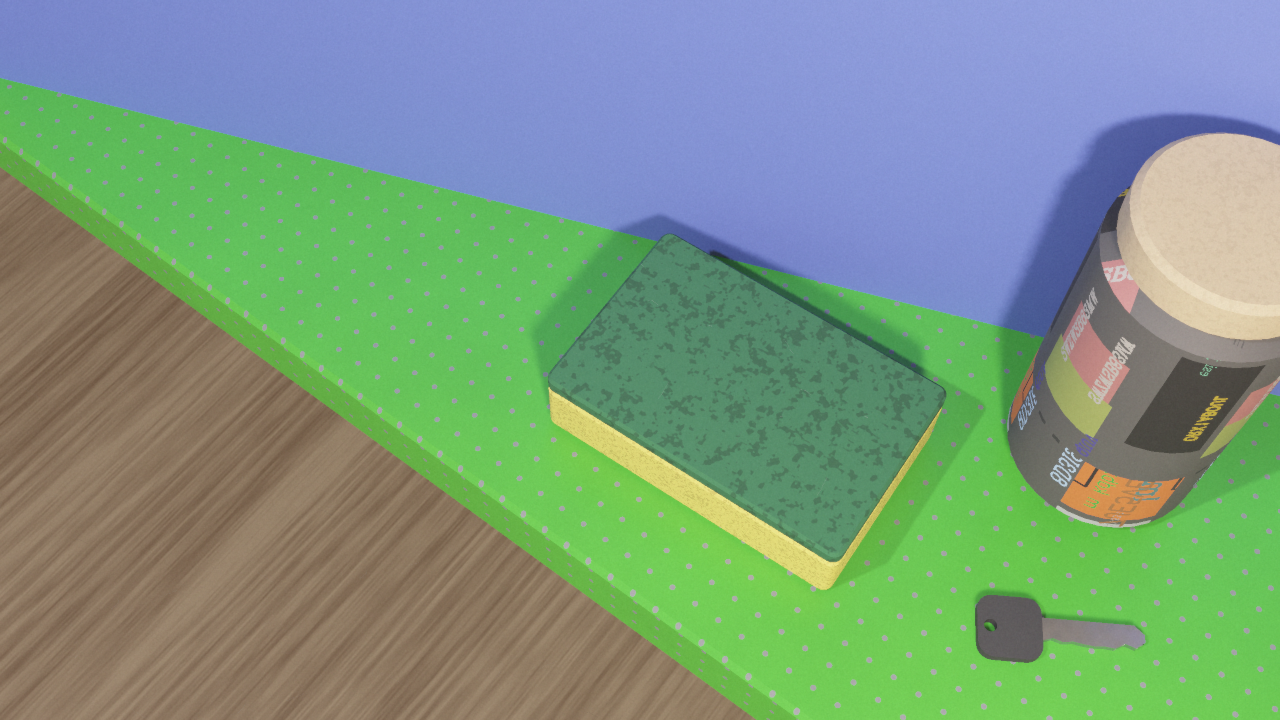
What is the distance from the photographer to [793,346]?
46.4cm

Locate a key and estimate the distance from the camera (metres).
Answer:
(1033, 630), 0.446 metres

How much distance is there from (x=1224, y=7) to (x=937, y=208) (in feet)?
0.382

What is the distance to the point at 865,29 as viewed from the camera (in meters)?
0.403

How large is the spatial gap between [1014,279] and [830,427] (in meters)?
0.084

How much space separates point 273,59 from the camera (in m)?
0.492

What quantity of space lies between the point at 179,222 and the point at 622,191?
0.518 feet

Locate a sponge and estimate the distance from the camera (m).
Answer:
[745, 407], 0.453 m

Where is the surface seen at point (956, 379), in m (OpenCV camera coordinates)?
(0.106, 0.007, 0.493)

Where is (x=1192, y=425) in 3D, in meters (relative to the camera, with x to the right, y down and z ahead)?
(0.150, 0.018, 0.400)

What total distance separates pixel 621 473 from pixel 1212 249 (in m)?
0.194

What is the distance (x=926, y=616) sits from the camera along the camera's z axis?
45.1 centimetres

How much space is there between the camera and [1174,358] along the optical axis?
37.7cm

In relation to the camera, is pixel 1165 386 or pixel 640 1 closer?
pixel 1165 386

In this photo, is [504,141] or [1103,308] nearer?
[1103,308]

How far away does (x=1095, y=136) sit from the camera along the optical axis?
1.356ft

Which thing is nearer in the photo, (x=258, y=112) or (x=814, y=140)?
(x=814, y=140)

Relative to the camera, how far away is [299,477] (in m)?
1.349

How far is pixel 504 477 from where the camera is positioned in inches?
18.57
